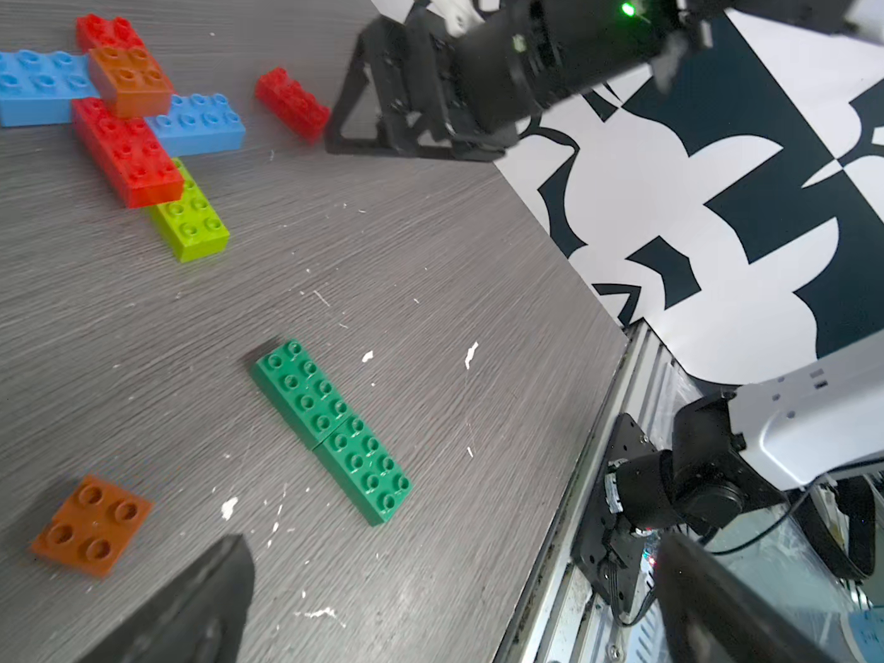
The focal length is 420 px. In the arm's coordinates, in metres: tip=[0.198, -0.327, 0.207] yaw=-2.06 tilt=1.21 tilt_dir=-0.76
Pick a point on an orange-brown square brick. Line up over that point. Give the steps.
Orange-brown square brick: pixel (84, 539)
Spot straight below the gripper: (236, 623)
Gap right in the image: about -0.076 m
Gap up in the image: about 0.025 m
Image right, in the arm's axes = (cos(yaw), sin(yaw)) = (cos(-2.06), sin(-2.06)) = (-0.470, -0.883)
Image up, in the arm's axes = (-sin(yaw), cos(yaw)) = (0.883, -0.470)
Move = gap right * image right + gap up * image up = -0.076 * (-0.470, -0.883) + 0.025 * (0.883, -0.470) = (0.058, 0.055) m
Target = tip + move = (0.198, -0.327) + (0.058, 0.055) = (0.256, -0.272) m
Distance to move = sqrt(0.058^2 + 0.055^2) = 0.080 m
Lined up to begin with (within 0.02 m)? 0.080 >= 0.02, so no
